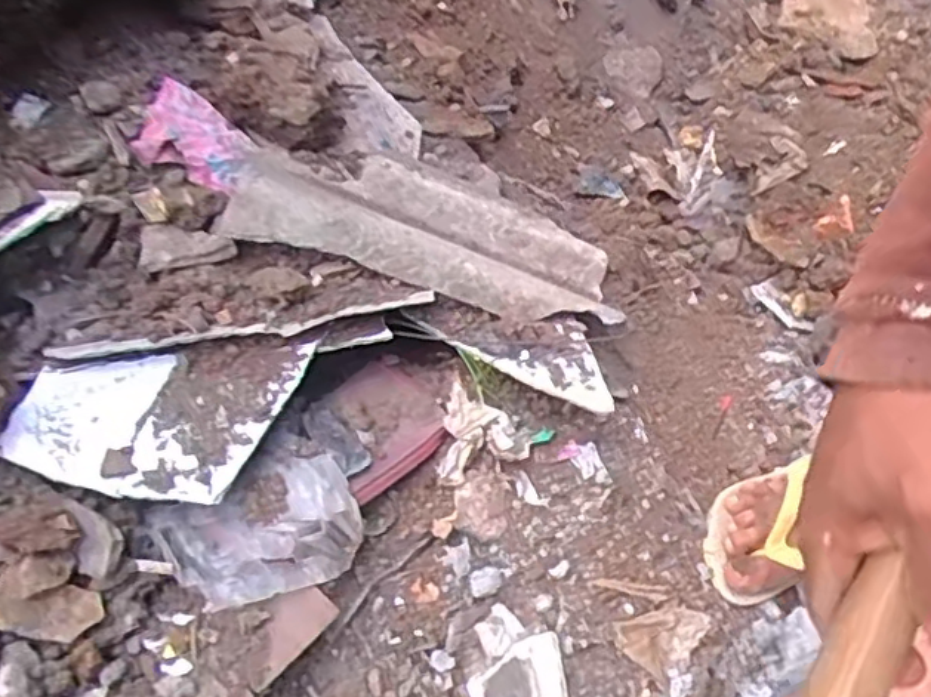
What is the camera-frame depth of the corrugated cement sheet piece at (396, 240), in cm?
67.1
